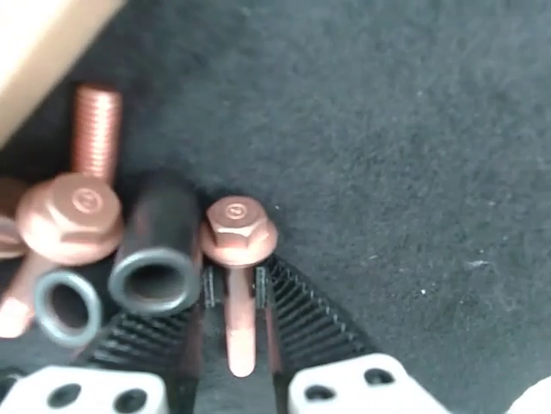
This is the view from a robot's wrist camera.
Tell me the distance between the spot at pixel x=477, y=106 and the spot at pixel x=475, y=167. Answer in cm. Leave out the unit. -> 1.7
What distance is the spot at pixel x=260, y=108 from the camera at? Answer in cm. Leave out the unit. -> 9.7
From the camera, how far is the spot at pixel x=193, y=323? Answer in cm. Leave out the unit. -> 9.7
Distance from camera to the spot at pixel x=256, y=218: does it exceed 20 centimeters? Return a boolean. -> False
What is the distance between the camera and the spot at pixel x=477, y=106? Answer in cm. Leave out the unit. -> 9.6
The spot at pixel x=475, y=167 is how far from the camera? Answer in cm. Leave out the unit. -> 10.5
